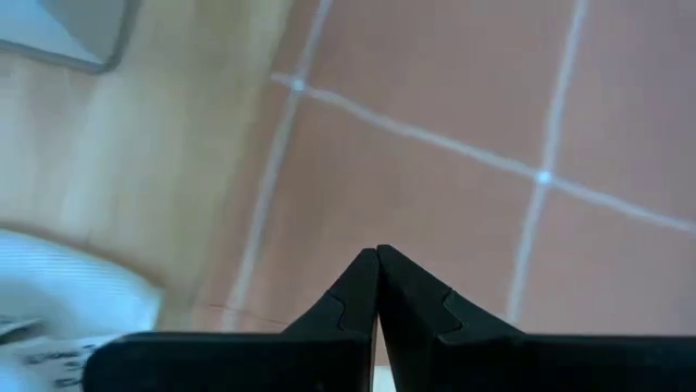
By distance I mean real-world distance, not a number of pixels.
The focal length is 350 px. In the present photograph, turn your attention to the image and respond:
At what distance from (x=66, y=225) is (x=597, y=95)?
368 mm

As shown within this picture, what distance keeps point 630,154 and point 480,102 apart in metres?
0.128

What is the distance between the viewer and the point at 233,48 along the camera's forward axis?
220 millimetres

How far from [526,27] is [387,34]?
106 mm

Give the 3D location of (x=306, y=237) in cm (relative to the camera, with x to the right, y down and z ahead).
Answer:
(-2.8, 2.4, 22.4)

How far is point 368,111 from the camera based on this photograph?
0.762 feet

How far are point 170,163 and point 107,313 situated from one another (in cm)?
9.0

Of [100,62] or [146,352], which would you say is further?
[100,62]

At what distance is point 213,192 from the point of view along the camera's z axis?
21.6 cm

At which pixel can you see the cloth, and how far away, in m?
[456,131], 0.241 m

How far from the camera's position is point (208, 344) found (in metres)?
0.033

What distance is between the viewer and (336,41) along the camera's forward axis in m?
0.230

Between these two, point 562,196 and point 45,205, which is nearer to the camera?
point 45,205

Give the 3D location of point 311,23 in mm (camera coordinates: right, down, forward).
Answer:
(-26, -114, 228)

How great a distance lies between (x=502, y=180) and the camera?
24.6 centimetres

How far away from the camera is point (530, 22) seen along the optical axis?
254 millimetres

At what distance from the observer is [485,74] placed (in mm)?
247

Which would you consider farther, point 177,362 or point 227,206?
point 227,206
